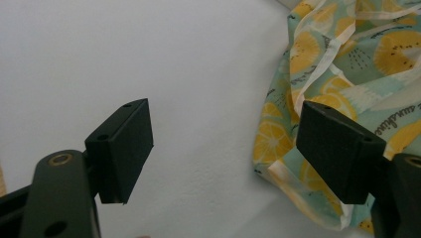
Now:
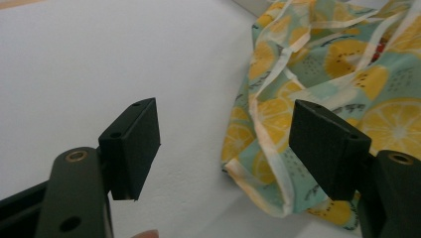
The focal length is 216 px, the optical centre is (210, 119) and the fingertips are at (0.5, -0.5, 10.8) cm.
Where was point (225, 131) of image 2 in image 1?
[257, 128]
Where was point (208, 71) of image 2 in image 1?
[236, 64]
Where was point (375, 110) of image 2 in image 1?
out of view
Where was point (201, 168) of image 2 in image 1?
[230, 166]
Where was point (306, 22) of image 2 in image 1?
[352, 11]
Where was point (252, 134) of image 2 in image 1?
[286, 132]
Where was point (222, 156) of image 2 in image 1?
[254, 155]
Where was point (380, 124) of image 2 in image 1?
out of view
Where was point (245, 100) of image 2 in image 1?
[279, 96]
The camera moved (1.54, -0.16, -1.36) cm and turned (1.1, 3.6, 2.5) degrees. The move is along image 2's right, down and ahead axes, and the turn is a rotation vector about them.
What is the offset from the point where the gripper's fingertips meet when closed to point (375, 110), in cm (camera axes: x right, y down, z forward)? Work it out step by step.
Same point in image 1: out of view, so can't triangulate
Depth by eye ≈ 14.6 cm
Right of the camera = (x − centre x) × depth ÷ focal length = (375 − 210) × 14.6 ÷ 216 = 11.2 cm
Down from the camera = (y − centre y) × depth ÷ focal length = (110 − 119) × 14.6 ÷ 216 = -0.6 cm
Offset = (right, down, depth) − fingertips = (11.2, -0.6, 14.6) − (0.5, -0.5, 10.8) = (10.7, -0.1, 3.8) cm
Between the fingers? no
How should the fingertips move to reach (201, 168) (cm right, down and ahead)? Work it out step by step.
Same point in image 1: (230, 166)
Lens distortion: small
With the camera's turn undone = (230, 166) rotated by (-1.1, -3.6, -2.5) degrees = (219, 170)
Shift in x = 219 − 201 = 18 px
Pixels from centre = 219 − 210 = 9 px
Depth = (focal length × move right − pixels from centre × move ahead) ÷ shift = (216 × 1.54 − 9 × (-1.36)) ÷ 18 = (332.64 − (-12.24)) ÷ 18 = 344.88 ÷ 18 = 19.2 cm
Right of the camera = (x − centre x) × depth ÷ focal length = (201 − 210) × 19.2 ÷ 216 = -0.8 cm
Down from the camera = (y − centre y) × depth ÷ focal length = (168 − 119) × 19.2 ÷ 216 = 4.4 cm
Offset = (right, down, depth) − fingertips = (-0.8, 4.4, 19.2) − (0.5, -0.5, 10.8) = (-1.3, 4.9, 8.4) cm
Between the fingers? no
